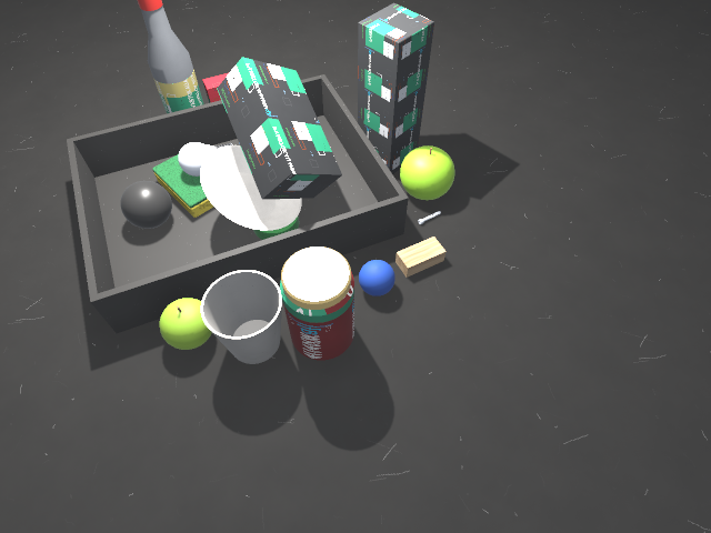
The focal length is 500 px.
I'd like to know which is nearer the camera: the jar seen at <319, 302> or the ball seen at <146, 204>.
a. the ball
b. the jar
b. the jar
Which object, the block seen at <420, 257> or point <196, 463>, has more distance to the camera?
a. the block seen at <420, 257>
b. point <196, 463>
a. the block seen at <420, 257>
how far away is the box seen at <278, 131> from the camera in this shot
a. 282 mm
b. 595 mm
b. 595 mm
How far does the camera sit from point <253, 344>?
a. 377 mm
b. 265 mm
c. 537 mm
c. 537 mm
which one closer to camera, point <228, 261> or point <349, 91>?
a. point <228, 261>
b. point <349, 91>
a. point <228, 261>
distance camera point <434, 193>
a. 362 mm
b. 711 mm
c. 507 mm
b. 711 mm
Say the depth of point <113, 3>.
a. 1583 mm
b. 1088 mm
b. 1088 mm
